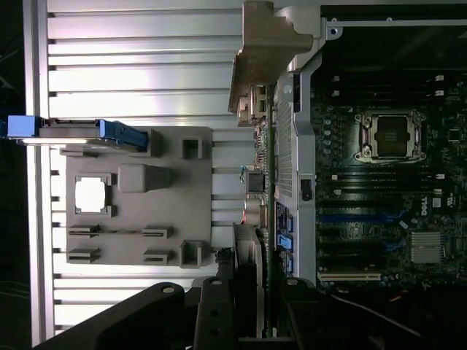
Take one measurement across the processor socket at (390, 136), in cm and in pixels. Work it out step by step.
Actual size ≈ 8.6 cm
Endpoints: (360, 136), (421, 136)
Size in pixels = 421 − 360 = 61 px
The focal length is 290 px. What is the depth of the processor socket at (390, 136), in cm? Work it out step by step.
Distance from the camera = focal length × actual size ÷ size in pixels = 290 × 8.6 ÷ 61 = 40.9 cm
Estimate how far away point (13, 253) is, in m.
1.283
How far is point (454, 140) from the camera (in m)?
0.404
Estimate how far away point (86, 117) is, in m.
0.433
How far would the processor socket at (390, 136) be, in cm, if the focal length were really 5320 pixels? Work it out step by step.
Distance from the camera = focal length × actual size ÷ size in pixels = 5320 × 8.6 ÷ 61 = 750.0 cm
